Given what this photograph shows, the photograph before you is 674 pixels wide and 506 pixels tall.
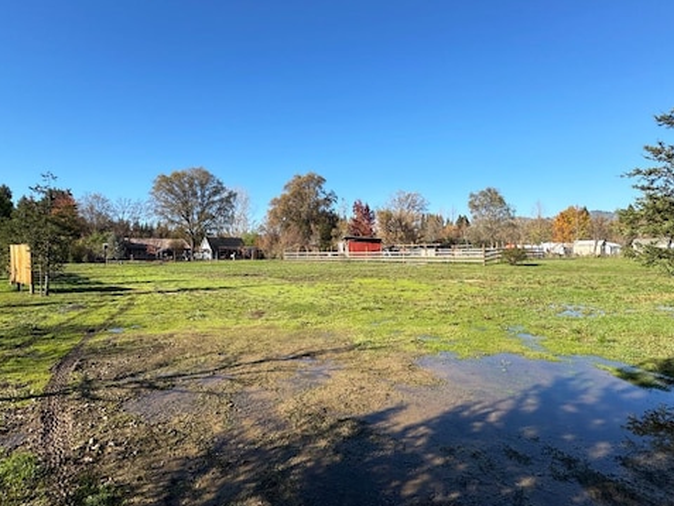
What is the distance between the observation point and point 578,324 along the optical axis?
37.5 feet

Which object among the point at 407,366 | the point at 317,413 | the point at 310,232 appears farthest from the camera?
the point at 310,232

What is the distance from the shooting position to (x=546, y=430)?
5.26 m

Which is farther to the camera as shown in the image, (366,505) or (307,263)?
(307,263)

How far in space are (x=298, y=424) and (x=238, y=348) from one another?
423cm

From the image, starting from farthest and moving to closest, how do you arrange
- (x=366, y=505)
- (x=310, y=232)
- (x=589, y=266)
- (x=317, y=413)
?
(x=310, y=232) > (x=589, y=266) > (x=317, y=413) > (x=366, y=505)

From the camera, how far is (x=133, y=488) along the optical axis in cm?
389

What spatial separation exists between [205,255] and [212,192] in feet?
40.5

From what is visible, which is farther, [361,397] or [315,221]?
[315,221]

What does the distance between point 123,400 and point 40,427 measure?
45.5 inches

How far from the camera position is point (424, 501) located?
378cm

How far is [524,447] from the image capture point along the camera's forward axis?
482cm

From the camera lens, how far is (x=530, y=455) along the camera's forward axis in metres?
4.62

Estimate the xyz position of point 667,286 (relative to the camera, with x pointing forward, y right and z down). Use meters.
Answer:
(19.66, 15.29, 1.54)

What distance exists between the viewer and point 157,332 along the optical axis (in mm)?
10951

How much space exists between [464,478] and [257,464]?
209 centimetres

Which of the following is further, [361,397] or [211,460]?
[361,397]

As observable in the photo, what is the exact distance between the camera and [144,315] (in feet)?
44.8

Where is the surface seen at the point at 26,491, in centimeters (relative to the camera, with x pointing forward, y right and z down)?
(379, -286, 219)

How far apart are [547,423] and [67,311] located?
50.3 ft

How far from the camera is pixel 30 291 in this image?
20026 millimetres

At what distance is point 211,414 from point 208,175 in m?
67.4

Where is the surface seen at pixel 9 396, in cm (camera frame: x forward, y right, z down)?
(616, -494, 216)
